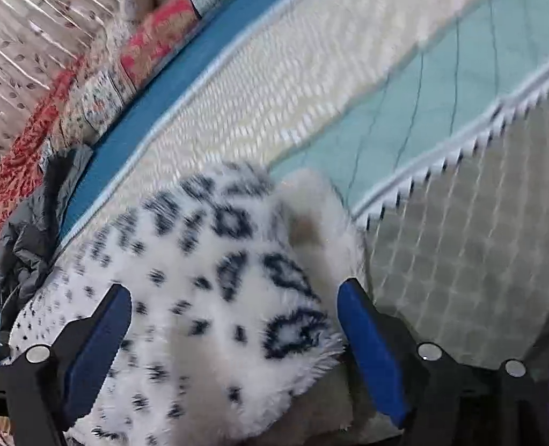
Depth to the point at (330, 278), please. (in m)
About 0.152 meters from the camera.

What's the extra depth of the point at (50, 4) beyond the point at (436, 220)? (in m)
Roughly 0.764 meters.

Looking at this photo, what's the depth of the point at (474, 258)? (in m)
0.117 meters, roughly.

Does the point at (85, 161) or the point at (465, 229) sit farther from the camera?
The point at (85, 161) is the more distant one.

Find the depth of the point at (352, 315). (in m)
0.108 meters.

